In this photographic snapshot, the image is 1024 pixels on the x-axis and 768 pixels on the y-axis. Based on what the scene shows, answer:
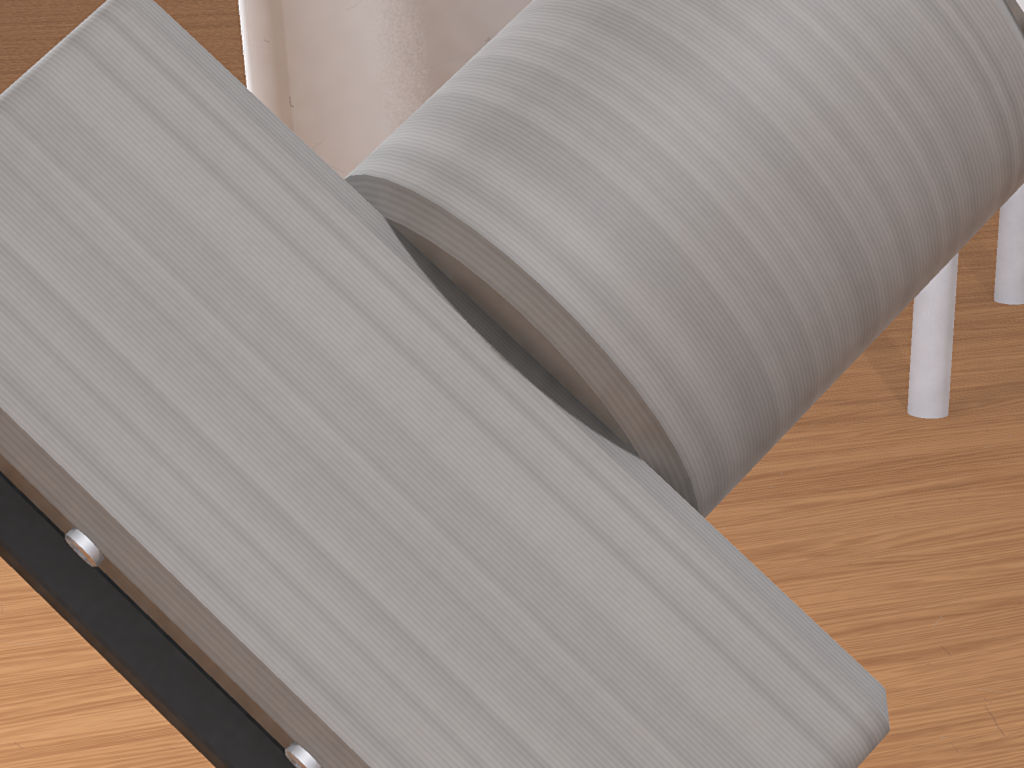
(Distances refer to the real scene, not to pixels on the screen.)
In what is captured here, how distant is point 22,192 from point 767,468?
137.4cm

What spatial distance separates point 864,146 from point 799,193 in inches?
0.40

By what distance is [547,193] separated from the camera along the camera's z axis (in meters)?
0.286

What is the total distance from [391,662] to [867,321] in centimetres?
7.2

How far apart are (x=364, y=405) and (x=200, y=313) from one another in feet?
0.069

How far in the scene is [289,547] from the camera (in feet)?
0.921

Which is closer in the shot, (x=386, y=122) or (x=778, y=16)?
(x=778, y=16)

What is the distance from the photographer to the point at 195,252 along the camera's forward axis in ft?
0.947

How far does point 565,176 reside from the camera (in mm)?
287

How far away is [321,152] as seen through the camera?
1.537ft

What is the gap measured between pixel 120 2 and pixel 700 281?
0.074m

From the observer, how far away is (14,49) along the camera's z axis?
11.617 feet

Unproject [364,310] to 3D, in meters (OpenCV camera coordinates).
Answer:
(-0.017, -0.008, 0.289)

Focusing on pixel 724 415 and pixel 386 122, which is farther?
pixel 386 122

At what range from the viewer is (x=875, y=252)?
30.0 cm

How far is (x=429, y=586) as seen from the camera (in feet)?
0.923

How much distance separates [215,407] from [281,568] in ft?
0.064

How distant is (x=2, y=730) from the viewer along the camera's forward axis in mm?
1203

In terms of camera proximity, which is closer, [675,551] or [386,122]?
[675,551]

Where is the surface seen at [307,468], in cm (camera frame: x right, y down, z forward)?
(-2.3, 0.9, 28.3)

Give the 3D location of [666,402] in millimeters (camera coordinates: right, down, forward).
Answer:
(17, 2, 287)
